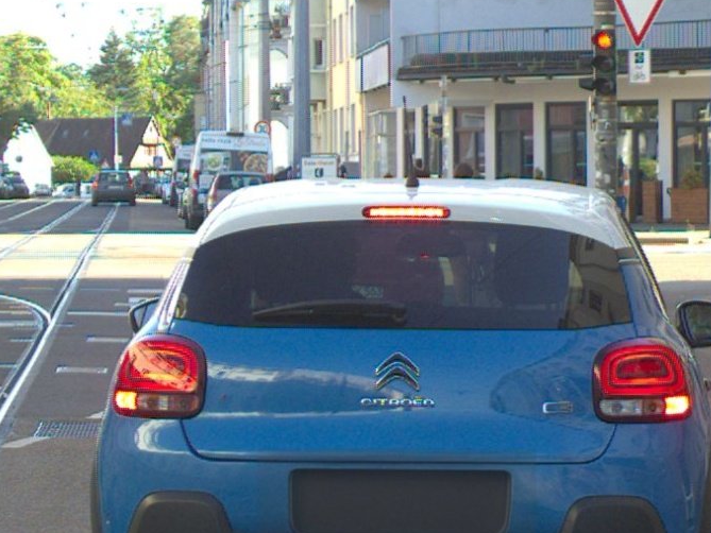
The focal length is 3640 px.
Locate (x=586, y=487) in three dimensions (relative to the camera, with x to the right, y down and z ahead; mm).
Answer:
(586, 559, 9262)

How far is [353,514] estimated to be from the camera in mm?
9255

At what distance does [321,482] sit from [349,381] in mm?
267

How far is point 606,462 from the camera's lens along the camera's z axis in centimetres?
927

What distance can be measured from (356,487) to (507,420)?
1.39 feet

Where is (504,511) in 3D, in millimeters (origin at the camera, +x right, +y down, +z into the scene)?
(379, 619, 9280)

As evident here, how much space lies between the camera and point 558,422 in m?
9.28

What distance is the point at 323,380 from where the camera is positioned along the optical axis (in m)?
9.34

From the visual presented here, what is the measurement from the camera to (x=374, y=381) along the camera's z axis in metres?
9.32

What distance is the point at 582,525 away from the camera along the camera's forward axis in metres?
9.20

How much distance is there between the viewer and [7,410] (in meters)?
22.4

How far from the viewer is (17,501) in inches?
647

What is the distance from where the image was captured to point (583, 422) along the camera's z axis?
929 centimetres

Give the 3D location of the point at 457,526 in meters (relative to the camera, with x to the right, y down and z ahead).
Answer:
(0.26, 0.65, 9.23)
